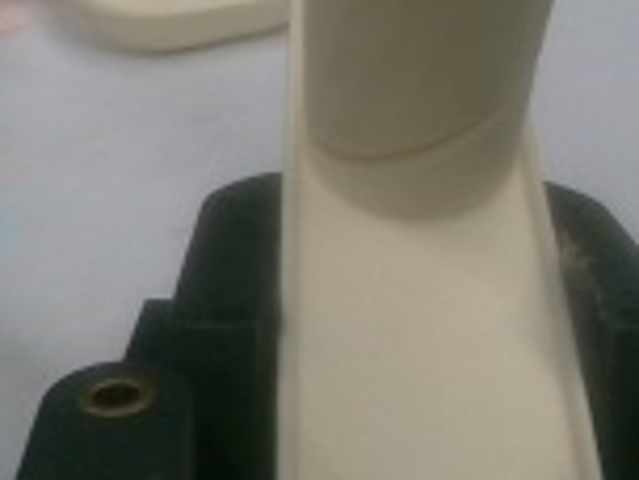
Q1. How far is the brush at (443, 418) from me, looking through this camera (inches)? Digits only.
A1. 3.2

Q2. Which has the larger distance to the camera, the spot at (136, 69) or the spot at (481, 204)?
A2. spot at (136, 69)

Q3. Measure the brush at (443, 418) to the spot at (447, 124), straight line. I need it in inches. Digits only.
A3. 1.2

